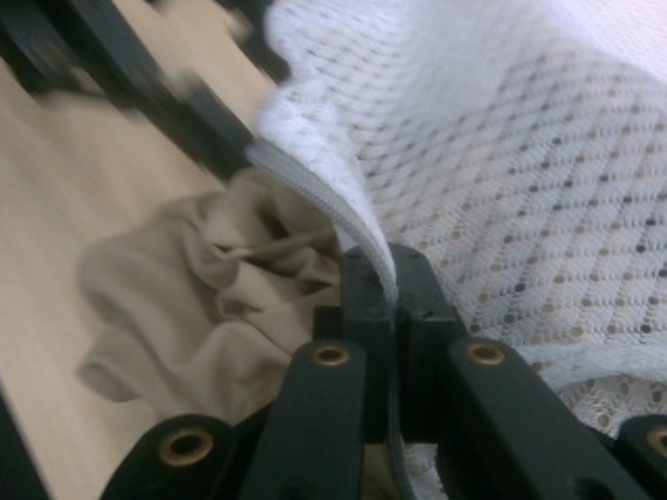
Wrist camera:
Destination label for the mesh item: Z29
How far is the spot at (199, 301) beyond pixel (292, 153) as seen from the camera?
85 mm
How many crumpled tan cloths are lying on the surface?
One
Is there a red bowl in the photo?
No, there is no red bowl in view.
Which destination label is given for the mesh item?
Z29
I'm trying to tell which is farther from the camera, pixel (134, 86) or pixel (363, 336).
pixel (134, 86)
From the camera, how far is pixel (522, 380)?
64 mm
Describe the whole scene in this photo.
A black gripper with brass-coloured rings is at the bottom, holding the edge of a white mesh fabric that has a grey zipper-like trim. A crumpled tan cloth lies on a light wood-coloured surface to the left. Blurry dark equipment shows in the upper left.
